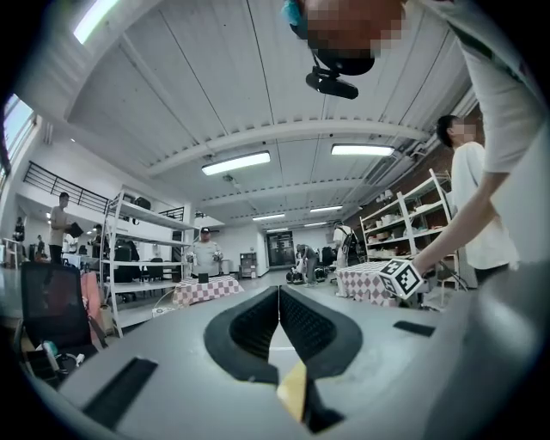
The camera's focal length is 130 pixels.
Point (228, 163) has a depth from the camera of 1.90 m.
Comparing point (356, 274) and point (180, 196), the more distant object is point (180, 196).
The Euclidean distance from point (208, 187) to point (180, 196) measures 1.02 m.
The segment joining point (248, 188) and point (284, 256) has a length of 3.89 m.
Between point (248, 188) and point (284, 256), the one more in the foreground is point (248, 188).
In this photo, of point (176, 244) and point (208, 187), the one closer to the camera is point (176, 244).
